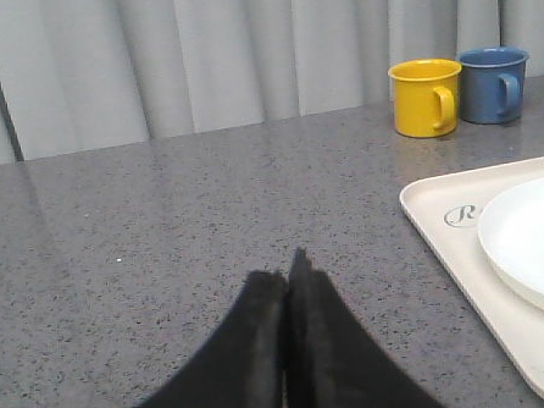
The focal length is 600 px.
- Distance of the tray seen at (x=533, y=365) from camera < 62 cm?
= Yes.
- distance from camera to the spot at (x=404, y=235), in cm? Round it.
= 47
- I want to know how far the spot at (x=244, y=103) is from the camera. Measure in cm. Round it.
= 75
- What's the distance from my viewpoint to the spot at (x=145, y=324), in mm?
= 415
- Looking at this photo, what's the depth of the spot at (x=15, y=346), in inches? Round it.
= 16
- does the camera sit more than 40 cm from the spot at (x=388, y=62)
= Yes.
